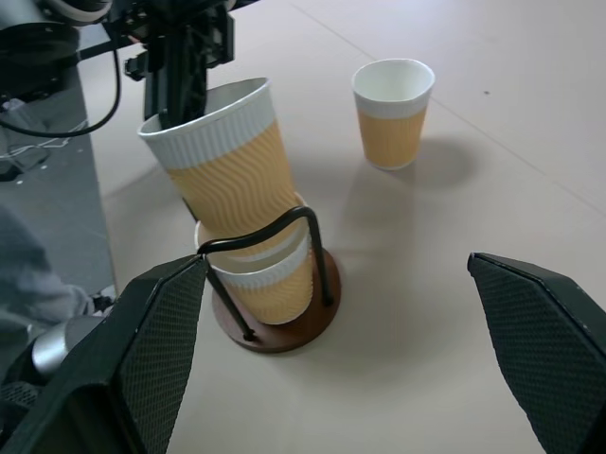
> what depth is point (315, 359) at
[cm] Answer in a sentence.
Looking through the camera, point (315, 359) is about 27.5 centimeters away.
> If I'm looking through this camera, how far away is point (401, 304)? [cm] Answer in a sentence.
From the lens, point (401, 304) is about 29.3 centimeters away.
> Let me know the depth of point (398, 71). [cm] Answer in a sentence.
The camera is separated from point (398, 71) by 35.7 centimeters.
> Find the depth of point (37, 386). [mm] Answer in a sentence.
The distance from the camera to point (37, 386) is 388 millimeters.
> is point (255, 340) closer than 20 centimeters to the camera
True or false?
False
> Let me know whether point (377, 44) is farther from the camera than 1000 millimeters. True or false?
False
